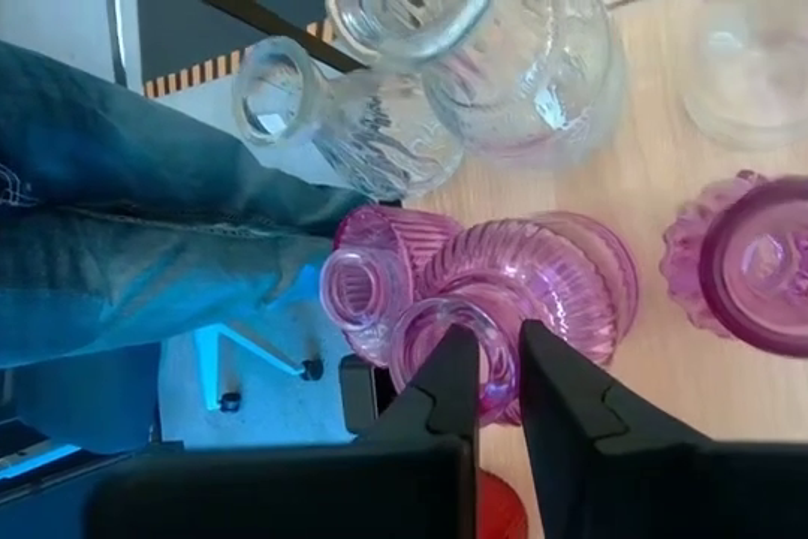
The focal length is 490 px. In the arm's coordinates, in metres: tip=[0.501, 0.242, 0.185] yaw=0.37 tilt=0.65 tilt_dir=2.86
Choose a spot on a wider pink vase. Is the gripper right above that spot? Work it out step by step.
Wider pink vase: at (801, 267)
Spot straight below the gripper: (492, 350)
Offset right in the picture ≈ 0.059 m
Offset up in the picture ≈ 0.020 m
Picture right, in the arm's axes = (cos(yaw), sin(yaw)) = (cos(0.37), sin(0.37)) = (0.932, 0.362)
Picture up, in the arm's axes = (-sin(yaw), cos(yaw)) = (-0.362, 0.932)
Move = offset right × picture right + offset up × picture up = 0.059 × (0.932, 0.362) + 0.020 × (-0.362, 0.932) = (0.048, 0.040) m
Target = tip + move = (0.501, 0.242) + (0.048, 0.040) = (0.549, 0.282) m
Distance to move = √(0.048² + 0.040²) = 0.062 m
Lined up (within 0.02 m)? 0.062 ≥ 0.02, so no
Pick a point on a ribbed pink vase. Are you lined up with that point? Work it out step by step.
Ribbed pink vase: at (527, 282)
Spot straight below the gripper: (492, 350)
Offset right in the picture ≈ 0.002 m
Offset up in the picture ≈ 0.015 m
Picture right, in the arm's axes = (cos(yaw), sin(yaw)) = (cos(0.37), sin(0.37)) = (0.932, 0.362)
Picture up, in the arm's axes = (-sin(yaw), cos(yaw)) = (-0.362, 0.932)
Move = offset right × picture right + offset up × picture up = 0.002 × (0.932, 0.362) + 0.015 × (-0.362, 0.932) = (-0.004, 0.015) m
Target = tip + move = (0.501, 0.242) + (-0.004, 0.015) = (0.497, 0.257) m
Distance to move = √((-0.004)² + 0.015²) = 0.016 m
Lined up (within 0.02 m)? 0.016 < 0.02, so yes
